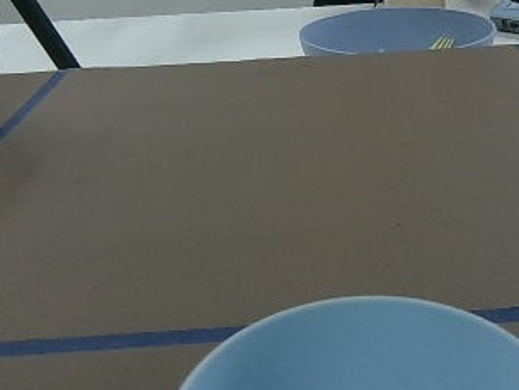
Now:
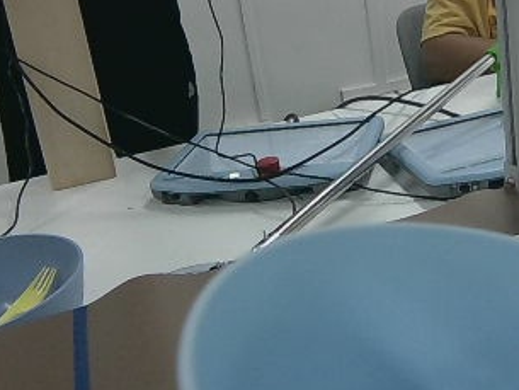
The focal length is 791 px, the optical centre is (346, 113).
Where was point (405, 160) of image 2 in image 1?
out of view
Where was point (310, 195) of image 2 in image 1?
out of view
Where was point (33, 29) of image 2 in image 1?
out of view
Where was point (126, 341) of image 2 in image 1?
out of view
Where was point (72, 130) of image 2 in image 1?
out of view
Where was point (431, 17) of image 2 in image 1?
out of view
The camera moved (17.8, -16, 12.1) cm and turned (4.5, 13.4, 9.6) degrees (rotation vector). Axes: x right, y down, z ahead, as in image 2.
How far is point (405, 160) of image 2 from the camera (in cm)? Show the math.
Same point in image 1: out of view, so can't triangulate
Depth ≈ 100.0 cm
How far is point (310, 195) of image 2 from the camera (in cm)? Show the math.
Same point in image 1: out of view, so can't triangulate
Depth ≈ 98.4 cm
